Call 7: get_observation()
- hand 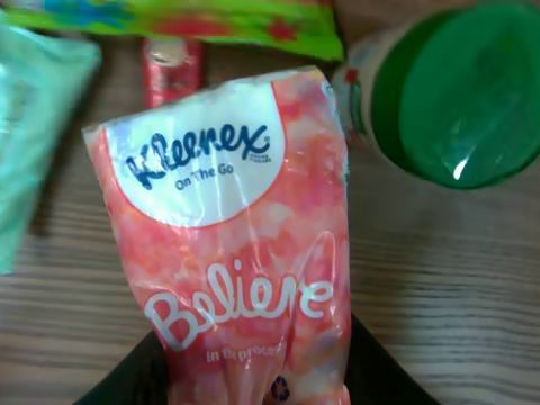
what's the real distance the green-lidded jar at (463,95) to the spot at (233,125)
10.0 centimeters
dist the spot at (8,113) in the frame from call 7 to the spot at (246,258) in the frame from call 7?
16.2 centimeters
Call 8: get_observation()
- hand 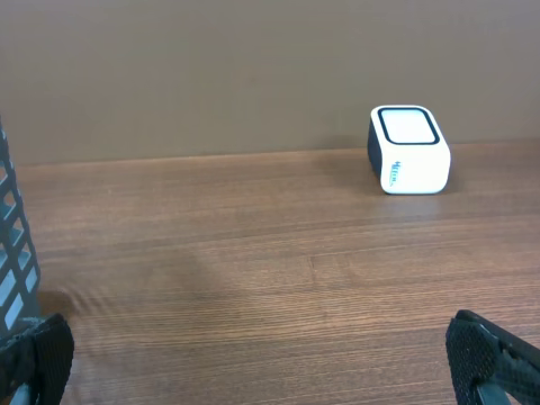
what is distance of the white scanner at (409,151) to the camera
47.3 centimeters
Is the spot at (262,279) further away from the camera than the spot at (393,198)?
Nope
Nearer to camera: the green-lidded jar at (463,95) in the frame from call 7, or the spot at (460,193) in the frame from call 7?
The green-lidded jar at (463,95) in the frame from call 7
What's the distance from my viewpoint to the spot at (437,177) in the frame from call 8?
48.0 centimeters
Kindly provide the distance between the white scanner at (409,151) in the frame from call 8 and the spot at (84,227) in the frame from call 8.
41.6 centimeters
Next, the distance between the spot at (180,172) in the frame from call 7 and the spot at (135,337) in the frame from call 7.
20.8 centimeters
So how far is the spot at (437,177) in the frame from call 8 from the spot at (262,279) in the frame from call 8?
28.0 centimeters
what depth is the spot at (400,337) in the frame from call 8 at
29.6 centimeters
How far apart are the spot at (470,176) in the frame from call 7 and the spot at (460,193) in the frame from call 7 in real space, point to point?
11.0 centimeters
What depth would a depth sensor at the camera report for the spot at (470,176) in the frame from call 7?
13.8 centimeters
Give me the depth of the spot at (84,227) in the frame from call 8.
43.2 centimeters
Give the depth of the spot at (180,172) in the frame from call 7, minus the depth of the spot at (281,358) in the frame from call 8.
-21.2 centimeters
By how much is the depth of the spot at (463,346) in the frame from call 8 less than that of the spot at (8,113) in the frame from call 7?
8.0 centimeters
